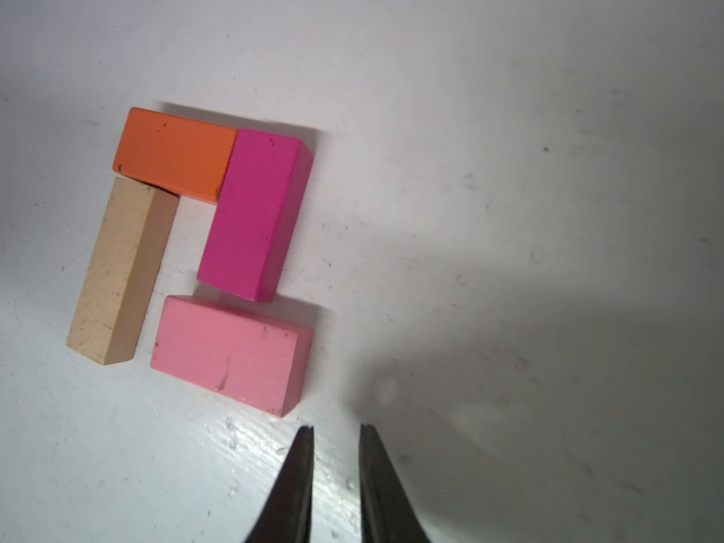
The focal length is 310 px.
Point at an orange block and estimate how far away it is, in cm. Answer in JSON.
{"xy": [174, 153], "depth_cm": 13.0}
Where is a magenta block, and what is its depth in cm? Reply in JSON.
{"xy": [254, 216], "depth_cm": 11.6}
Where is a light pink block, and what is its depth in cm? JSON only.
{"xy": [228, 352], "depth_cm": 11.4}
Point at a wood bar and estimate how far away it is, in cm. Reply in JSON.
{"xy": [120, 273], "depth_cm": 13.2}
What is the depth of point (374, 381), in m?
0.11
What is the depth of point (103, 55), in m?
0.17
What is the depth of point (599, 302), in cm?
9.7
